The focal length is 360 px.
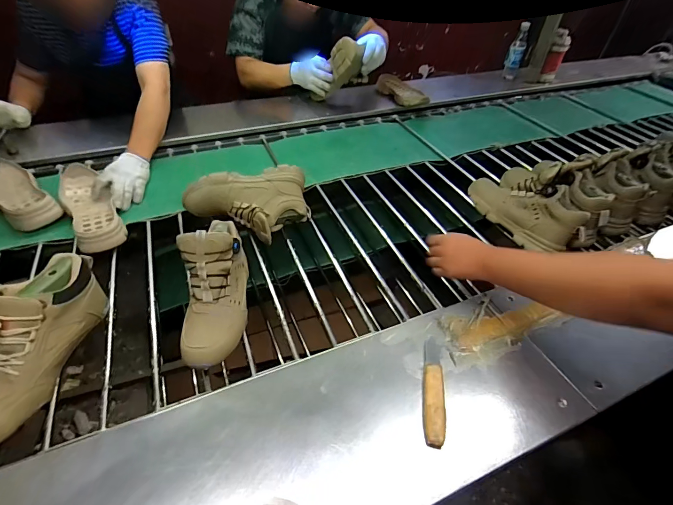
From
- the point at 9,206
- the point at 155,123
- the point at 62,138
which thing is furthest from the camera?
the point at 62,138

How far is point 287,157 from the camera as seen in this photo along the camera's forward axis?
42.77 inches

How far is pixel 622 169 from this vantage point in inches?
31.27

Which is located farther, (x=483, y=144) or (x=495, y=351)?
(x=483, y=144)

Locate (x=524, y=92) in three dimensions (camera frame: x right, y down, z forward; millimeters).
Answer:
(776, -662, 1490)

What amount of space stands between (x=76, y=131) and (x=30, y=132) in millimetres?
132

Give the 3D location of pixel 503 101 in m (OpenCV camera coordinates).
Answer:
(0.670, -0.604, 1.446)

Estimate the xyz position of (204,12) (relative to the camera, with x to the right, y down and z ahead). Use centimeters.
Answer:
(-73.2, -133.2, 200.1)

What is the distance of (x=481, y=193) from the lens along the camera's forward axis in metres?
0.88

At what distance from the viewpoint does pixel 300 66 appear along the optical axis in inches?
47.62

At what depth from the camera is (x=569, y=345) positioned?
22.41 inches

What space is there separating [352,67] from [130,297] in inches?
37.09

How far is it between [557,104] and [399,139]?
0.75 m

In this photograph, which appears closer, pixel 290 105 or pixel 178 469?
pixel 178 469

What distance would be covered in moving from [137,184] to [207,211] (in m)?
0.23

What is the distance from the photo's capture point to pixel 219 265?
588 millimetres

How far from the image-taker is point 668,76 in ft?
5.30

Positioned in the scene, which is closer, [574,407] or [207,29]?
[574,407]

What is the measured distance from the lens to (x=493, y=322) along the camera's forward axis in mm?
606

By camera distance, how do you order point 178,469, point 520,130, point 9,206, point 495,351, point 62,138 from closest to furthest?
1. point 178,469
2. point 495,351
3. point 9,206
4. point 62,138
5. point 520,130

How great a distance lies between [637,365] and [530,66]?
1.38 m

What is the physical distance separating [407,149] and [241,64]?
0.73 meters

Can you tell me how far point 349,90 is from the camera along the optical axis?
5.327 feet
